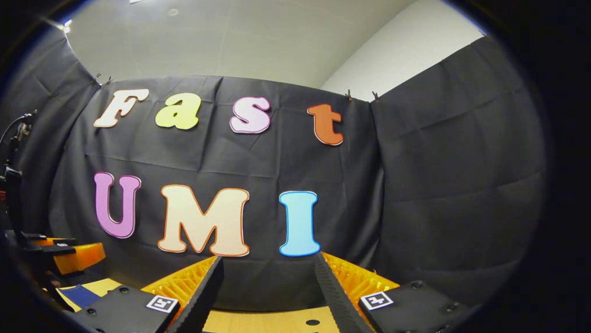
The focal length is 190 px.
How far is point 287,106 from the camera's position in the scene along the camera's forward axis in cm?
82.3

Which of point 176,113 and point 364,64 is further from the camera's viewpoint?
point 364,64

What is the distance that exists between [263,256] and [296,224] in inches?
7.13

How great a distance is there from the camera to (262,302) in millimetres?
532

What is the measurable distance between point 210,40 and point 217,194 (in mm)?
1623

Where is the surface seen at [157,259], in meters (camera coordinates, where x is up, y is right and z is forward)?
(-0.387, -0.491, 0.446)

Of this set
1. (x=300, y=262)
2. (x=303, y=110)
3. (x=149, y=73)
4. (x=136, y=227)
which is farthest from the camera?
(x=149, y=73)

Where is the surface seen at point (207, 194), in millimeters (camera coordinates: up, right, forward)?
(-110, -306, 584)

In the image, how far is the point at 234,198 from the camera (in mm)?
614

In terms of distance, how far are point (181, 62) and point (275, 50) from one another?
977 millimetres

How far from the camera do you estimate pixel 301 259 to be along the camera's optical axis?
0.63 m

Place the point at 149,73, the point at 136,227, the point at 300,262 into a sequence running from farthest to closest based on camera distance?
the point at 149,73 > the point at 300,262 > the point at 136,227

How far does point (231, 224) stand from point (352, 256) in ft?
1.83

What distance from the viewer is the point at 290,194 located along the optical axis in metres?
0.69

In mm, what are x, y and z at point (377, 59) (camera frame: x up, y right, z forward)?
(1025, 737, 1197)

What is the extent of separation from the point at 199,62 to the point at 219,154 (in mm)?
1555

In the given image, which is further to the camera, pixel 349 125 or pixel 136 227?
pixel 349 125

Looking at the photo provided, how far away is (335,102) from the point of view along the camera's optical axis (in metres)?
0.93

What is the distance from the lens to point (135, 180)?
478 mm

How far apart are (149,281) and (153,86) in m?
1.03

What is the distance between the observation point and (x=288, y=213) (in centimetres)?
66.4

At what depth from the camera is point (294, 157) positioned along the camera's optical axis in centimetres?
74.4

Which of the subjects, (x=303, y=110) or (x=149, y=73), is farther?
(x=149, y=73)
